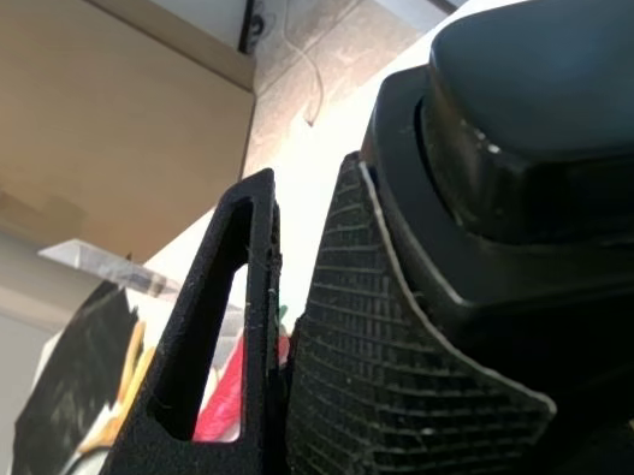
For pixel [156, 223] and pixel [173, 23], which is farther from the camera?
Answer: pixel [173, 23]
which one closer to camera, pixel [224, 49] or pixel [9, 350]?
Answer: pixel [9, 350]
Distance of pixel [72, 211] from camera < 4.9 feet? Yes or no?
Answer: no
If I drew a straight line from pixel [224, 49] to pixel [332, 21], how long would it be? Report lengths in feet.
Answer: 1.9
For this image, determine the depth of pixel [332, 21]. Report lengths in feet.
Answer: 9.4
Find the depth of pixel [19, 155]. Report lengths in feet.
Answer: 8.1
